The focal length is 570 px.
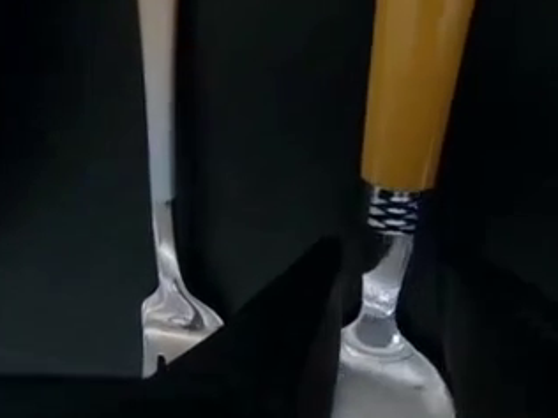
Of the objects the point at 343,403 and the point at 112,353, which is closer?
the point at 343,403

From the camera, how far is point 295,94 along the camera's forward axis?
106 mm

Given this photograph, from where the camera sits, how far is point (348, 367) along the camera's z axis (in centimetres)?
11.7

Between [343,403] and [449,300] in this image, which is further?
[343,403]

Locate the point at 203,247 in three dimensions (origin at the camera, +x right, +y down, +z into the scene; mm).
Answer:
(-15, 8, 123)

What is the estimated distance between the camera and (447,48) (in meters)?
0.088

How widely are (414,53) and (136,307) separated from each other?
3.45 inches

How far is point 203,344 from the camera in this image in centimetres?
6.8

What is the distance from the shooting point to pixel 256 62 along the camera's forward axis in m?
0.105

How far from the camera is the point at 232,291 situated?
0.413 feet

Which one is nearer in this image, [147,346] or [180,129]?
[180,129]

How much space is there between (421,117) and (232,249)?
0.050 metres

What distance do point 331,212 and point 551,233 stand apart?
1.68 inches

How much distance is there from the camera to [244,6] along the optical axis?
0.101 metres

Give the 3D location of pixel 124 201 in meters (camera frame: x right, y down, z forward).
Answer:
(-0.033, -0.002, 0.128)

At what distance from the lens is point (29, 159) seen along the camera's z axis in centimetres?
12.8

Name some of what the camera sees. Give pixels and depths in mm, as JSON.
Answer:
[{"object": "fork", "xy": [158, 113], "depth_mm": 112}, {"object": "spoon", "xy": [429, 7], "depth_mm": 84}]
